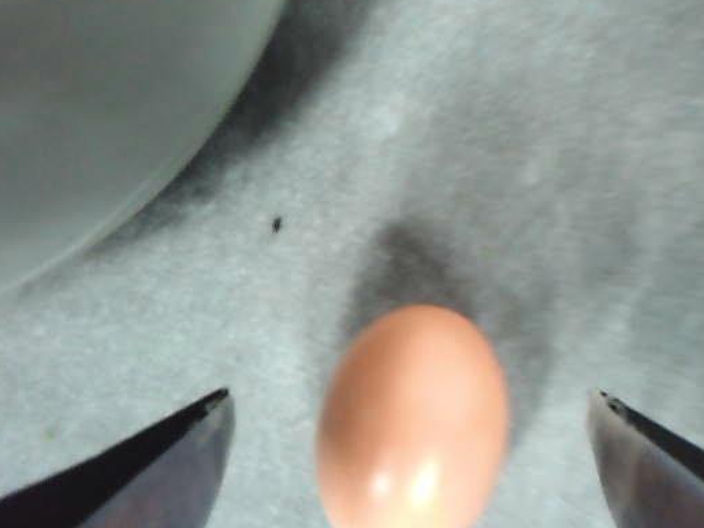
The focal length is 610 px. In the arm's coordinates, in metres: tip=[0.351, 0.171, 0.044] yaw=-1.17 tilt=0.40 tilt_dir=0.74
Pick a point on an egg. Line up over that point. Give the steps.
Egg: at (412, 432)
Spot straight below the gripper: (421, 405)
Error right in the picture ≈ -0.002 m
Error up in the picture ≈ -0.004 m
Picture right, in the arm's axes = (cos(yaw), sin(yaw)) = (cos(-1.17), sin(-1.17)) = (0.390, -0.921)
Picture up, in the arm's axes = (-sin(yaw), cos(yaw)) = (0.921, 0.390)
Move = error right · picture right + error up · picture up = -0.002 · (0.390, -0.921) + (-0.004) · (0.921, 0.390) = (-0.004, 0.000) m
Target = tip + move = (0.351, 0.171) + (-0.004, 0.000) = (0.347, 0.171) m
Length of the move = √((-0.004)² + 0.000²) = 0.004 m
Lined up before moving (within 0.02 m)? 0.004 < 0.02, so yes
